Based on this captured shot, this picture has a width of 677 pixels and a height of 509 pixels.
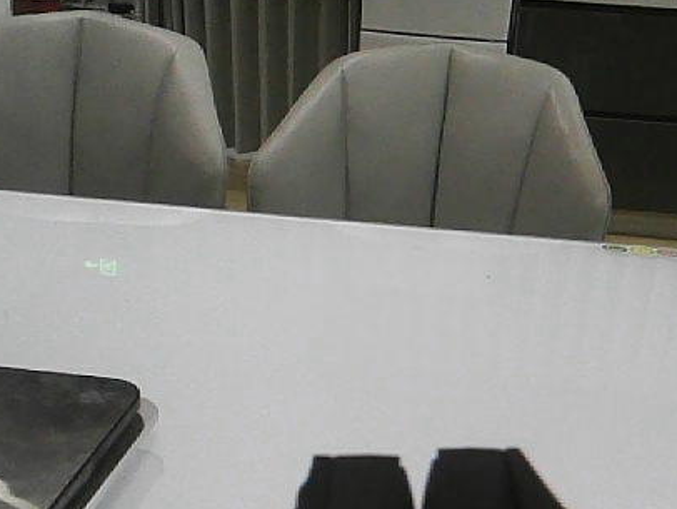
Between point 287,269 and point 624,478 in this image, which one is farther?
point 287,269

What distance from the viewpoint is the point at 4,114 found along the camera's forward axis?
119.7 cm

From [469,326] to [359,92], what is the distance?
58.6 centimetres

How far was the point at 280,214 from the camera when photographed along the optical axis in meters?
1.10

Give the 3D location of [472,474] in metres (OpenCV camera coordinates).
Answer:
(0.019, 0.032, 0.117)

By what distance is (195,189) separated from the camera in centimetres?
110.0

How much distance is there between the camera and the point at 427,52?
1.17 metres

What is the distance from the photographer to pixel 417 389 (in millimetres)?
541

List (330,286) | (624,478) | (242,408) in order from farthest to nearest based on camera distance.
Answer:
(330,286) → (242,408) → (624,478)

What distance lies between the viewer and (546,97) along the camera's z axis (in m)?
1.09

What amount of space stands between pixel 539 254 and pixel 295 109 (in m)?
0.46

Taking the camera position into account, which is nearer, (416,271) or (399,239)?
(416,271)

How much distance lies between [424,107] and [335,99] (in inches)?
4.88

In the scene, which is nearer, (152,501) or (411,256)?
(152,501)

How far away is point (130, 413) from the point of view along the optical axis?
0.44m

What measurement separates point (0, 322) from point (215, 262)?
192 mm

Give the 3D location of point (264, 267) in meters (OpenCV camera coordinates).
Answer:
(-0.067, 0.012, 0.746)

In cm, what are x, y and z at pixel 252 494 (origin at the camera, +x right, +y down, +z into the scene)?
(-4.5, 12.5, 42.9)

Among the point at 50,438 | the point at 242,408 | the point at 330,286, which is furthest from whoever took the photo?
the point at 330,286

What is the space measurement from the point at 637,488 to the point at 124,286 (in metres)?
0.44

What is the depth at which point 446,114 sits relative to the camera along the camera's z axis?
3.779 feet

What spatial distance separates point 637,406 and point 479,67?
2.333 ft

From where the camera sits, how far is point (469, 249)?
810 millimetres
